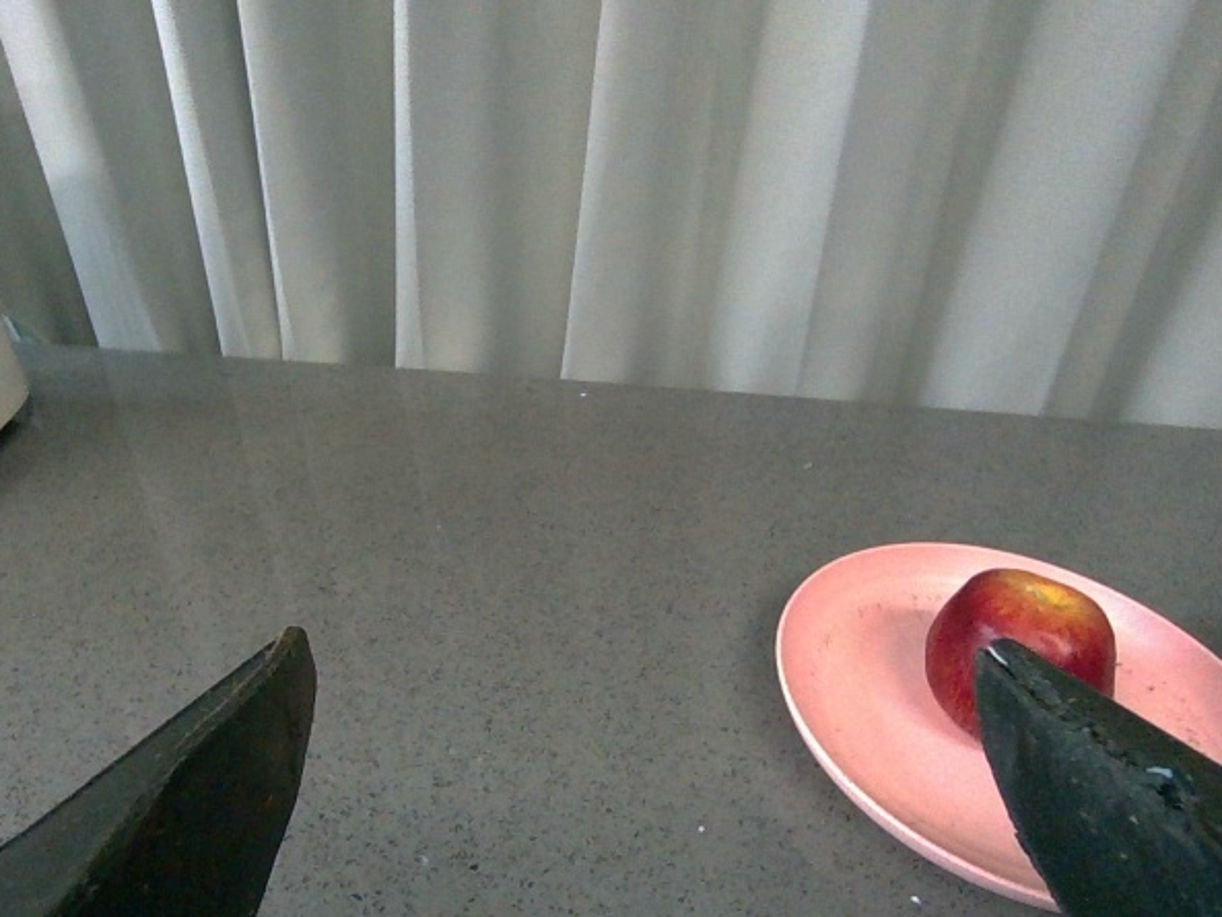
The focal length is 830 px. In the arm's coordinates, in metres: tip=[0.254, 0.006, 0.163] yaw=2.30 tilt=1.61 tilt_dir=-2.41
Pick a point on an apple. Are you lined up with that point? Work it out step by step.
Apple: pixel (1049, 617)
Going straight down, the gripper lands: below the picture
Offset right in the picture ≈ 0.212 m
Offset up in the picture ≈ 0.214 m
Picture right, in the arm's axes = (cos(yaw), sin(yaw)) = (cos(2.30), sin(2.30)) = (-0.666, 0.746)
Picture up, in the arm's axes = (-sin(yaw), cos(yaw)) = (-0.746, -0.666)
Move = offset right × picture right + offset up × picture up = 0.212 × (-0.666, 0.746) + 0.214 × (-0.746, -0.666) = (-0.301, 0.016) m
New position = tip + move = (0.254, 0.006) + (-0.301, 0.016) = (-0.047, 0.022) m
Length of the move = √((-0.301)² + 0.016²) = 0.301 m
Lined up (within 0.02 m)? 0.301 ≥ 0.02, so no
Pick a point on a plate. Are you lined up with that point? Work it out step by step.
Plate: pixel (854, 627)
Going straight down, the gripper lands: below the picture
Offset right in the picture ≈ 0.161 m
Offset up in the picture ≈ 0.288 m
Picture right, in the arm's axes = (cos(yaw), sin(yaw)) = (cos(2.30), sin(2.30)) = (-0.666, 0.746)
Picture up, in the arm's axes = (-sin(yaw), cos(yaw)) = (-0.746, -0.666)
Move = offset right × picture right + offset up × picture up = 0.161 × (-0.666, 0.746) + 0.288 × (-0.746, -0.666) = (-0.322, -0.072) m
New position = tip + move = (0.254, 0.006) + (-0.322, -0.072) = (-0.068, -0.066) m
Length of the move = √((-0.322)² + (-0.072)²) = 0.330 m
Lined up (within 0.02 m)? 0.330 ≥ 0.02, so no
